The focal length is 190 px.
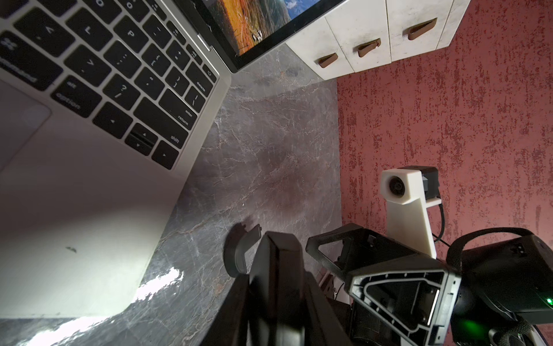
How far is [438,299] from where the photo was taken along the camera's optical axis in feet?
0.498

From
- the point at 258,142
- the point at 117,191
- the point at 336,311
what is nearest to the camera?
the point at 117,191

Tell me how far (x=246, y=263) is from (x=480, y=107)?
0.680m

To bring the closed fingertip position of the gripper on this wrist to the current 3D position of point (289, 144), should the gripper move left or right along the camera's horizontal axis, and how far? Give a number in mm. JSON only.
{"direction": "right", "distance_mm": 26}

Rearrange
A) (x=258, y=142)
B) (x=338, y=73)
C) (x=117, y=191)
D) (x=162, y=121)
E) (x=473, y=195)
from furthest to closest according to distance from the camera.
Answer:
(x=473, y=195)
(x=338, y=73)
(x=258, y=142)
(x=162, y=121)
(x=117, y=191)

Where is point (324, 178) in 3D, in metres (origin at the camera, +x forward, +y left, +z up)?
(0.506, -0.130, -0.015)

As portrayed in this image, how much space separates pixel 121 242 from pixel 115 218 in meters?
0.016

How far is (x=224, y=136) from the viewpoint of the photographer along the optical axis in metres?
0.217

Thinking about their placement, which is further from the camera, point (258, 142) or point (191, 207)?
point (258, 142)

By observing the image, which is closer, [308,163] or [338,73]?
[308,163]

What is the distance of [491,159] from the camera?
0.497 metres

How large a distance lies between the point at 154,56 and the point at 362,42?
0.348 metres

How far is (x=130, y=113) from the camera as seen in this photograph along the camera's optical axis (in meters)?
0.133

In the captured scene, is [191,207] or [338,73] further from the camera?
[338,73]

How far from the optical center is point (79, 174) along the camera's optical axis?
111 mm

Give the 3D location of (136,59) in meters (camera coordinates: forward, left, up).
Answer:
(0.137, 0.097, 0.074)

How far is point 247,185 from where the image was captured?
0.248 meters

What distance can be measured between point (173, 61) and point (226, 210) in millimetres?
142

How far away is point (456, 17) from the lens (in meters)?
0.297

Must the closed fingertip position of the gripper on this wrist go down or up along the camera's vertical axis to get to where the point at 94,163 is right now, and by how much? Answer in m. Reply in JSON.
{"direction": "up", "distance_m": 0.055}

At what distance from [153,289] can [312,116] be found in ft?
1.303

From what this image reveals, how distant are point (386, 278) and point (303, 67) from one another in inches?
15.02

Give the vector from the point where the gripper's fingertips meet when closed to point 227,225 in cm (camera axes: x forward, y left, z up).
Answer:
(12.2, 5.3, -0.5)

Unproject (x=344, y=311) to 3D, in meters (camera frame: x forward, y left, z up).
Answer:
(0.388, -0.141, -0.262)

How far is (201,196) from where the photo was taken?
19.1cm

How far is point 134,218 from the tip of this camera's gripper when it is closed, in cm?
10.6

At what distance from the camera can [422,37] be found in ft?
1.133
